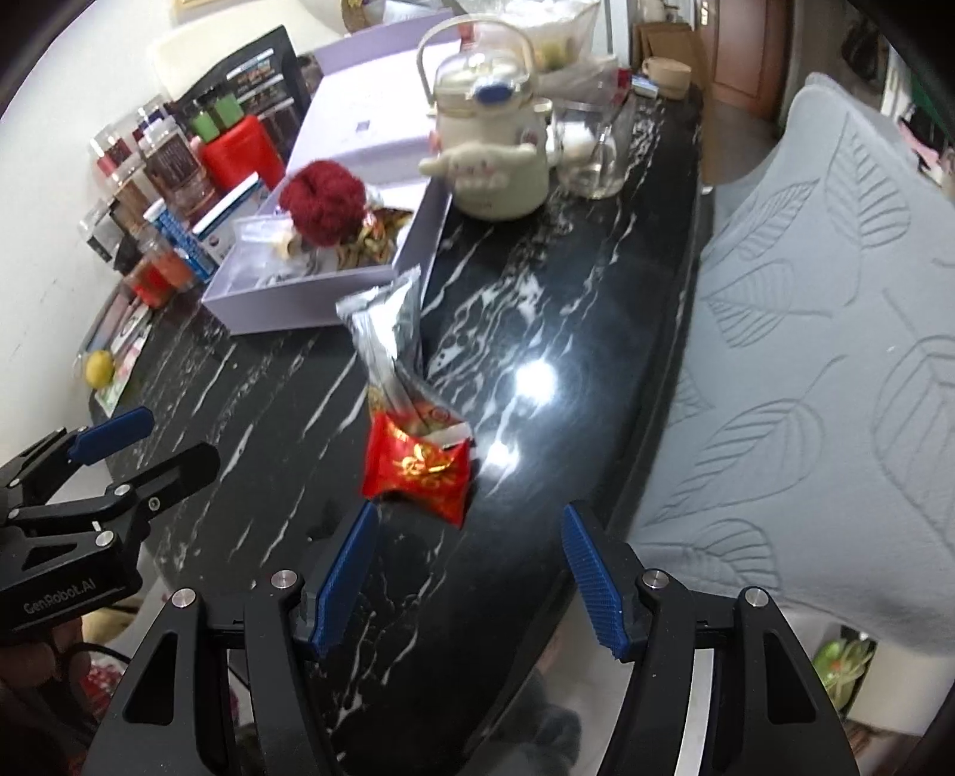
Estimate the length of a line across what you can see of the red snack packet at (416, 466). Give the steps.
Real span ≈ 6.8 cm
Edge pixels: (365, 450), (471, 484)
Span in the image = √((471 − 365)² + (484 − 450)²) = 111 px
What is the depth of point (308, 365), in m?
0.288
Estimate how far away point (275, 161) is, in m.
0.393
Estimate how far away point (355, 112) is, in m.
0.344
